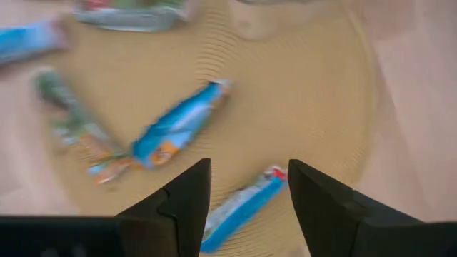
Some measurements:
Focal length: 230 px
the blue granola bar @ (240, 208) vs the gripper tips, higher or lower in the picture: lower
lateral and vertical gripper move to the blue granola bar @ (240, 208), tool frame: right: 0.1 inches; down: 3.7 inches
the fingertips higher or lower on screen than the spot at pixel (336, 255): higher
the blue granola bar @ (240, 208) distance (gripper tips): 4.9 inches
